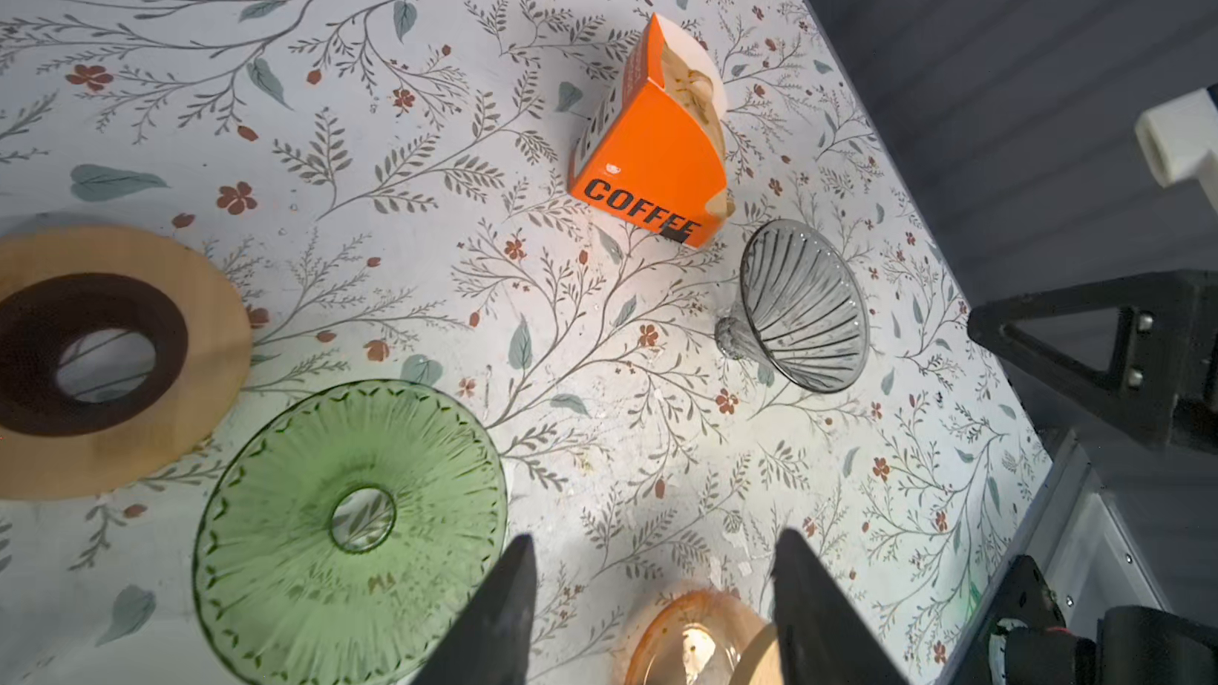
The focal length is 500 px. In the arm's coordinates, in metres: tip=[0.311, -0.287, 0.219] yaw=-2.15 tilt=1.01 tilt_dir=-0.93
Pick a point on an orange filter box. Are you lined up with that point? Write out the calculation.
Orange filter box: at (646, 171)
Where the gripper would land if it went straight down: (457, 547)
Offset right in the picture ≈ 0.075 m
Offset up in the picture ≈ 0.203 m
Picture right, in the arm's axes = (cos(yaw), sin(yaw)) = (cos(-2.15), sin(-2.15)) = (-0.547, -0.837)
Picture up, in the arm's axes = (-sin(yaw), cos(yaw)) = (0.837, -0.547)
Move = offset right * picture right + offset up * picture up = 0.075 * (-0.547, -0.837) + 0.203 * (0.837, -0.547) = (0.129, -0.174) m
New position = tip + move = (0.311, -0.287) + (0.129, -0.174) = (0.440, -0.461) m
Distance to move = sqrt(0.129^2 + (-0.174)^2) = 0.217 m
Lined up (within 0.02 m)? 0.217 >= 0.02, so no
